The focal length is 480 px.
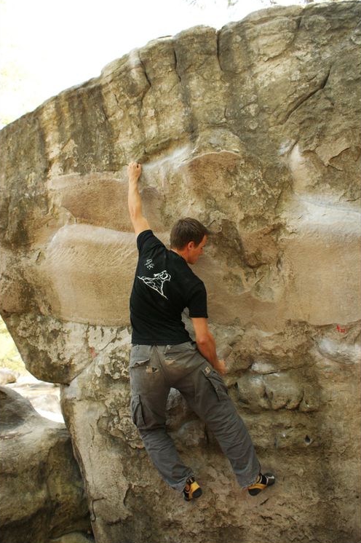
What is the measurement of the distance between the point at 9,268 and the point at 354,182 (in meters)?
2.15

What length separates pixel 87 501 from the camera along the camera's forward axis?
113 inches

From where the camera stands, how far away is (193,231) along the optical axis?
230cm

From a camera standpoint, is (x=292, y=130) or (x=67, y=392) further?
(x=67, y=392)

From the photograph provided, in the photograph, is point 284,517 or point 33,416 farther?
point 33,416

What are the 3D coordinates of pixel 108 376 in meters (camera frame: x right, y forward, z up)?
(-0.41, 2.77, -0.60)

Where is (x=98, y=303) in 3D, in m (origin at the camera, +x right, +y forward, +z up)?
(-0.49, 2.92, -0.19)

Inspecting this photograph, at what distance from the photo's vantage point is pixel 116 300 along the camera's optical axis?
287 centimetres

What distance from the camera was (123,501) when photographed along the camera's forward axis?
8.77ft

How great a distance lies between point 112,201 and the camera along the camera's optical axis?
9.10ft

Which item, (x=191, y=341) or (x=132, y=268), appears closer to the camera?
(x=191, y=341)

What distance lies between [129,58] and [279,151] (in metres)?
0.99

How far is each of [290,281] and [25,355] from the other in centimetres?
178

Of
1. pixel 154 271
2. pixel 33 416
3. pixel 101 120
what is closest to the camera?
pixel 154 271

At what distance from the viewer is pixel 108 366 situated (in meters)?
2.79

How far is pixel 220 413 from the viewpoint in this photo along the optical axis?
2.26 m

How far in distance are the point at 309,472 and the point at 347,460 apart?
0.19 metres

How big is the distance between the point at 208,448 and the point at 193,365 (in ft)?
1.97

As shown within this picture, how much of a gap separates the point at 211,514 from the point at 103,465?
0.65 meters

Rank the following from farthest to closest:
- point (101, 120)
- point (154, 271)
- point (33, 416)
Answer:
point (33, 416) > point (101, 120) > point (154, 271)

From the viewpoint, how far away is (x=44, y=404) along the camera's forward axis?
5545 mm

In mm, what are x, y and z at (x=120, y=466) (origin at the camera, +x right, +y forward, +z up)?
(-333, 2692, -1085)

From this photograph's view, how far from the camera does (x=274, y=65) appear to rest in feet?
7.98
